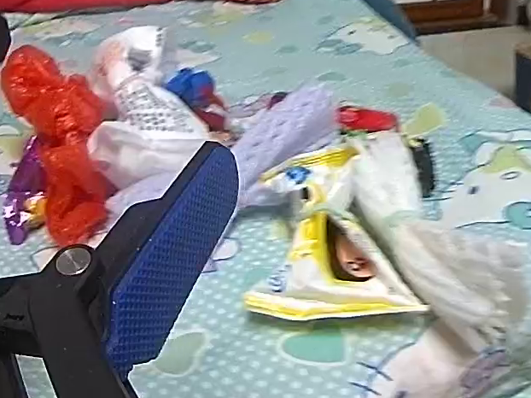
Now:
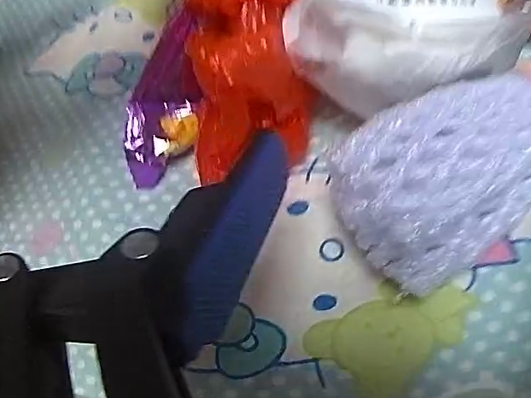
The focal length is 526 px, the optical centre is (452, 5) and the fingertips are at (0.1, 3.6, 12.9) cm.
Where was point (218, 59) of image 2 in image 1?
[55, 156]
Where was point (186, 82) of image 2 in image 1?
[39, 177]
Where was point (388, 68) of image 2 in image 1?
[141, 166]
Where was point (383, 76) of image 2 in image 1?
[140, 171]
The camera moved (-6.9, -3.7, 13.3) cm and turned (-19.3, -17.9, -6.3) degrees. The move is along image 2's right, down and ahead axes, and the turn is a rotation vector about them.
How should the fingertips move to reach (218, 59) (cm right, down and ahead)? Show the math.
Same point in image 1: (55, 156)
Lens distortion: too large to triangulate
Depth by eye ≈ 13.8 cm
Right of the camera ≈ -6.6 cm
Down from the camera ≈ 1.5 cm
Offset = (right, down, depth) − fingertips = (-6.6, 1.5, 13.8) − (0.1, 3.6, 12.9) = (-6.7, -2.1, 0.9) cm
Between the fingers? no
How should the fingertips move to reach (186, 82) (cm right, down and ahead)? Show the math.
Same point in image 1: (39, 177)
Lens distortion: too large to triangulate
Depth by eye ≈ 16.1 cm
Right of the camera ≈ -9.0 cm
Down from the camera ≈ 2.6 cm
Offset = (right, down, depth) − fingertips = (-9.0, 2.6, 16.1) − (0.1, 3.6, 12.9) = (-9.1, -1.0, 3.2) cm
Between the fingers? no
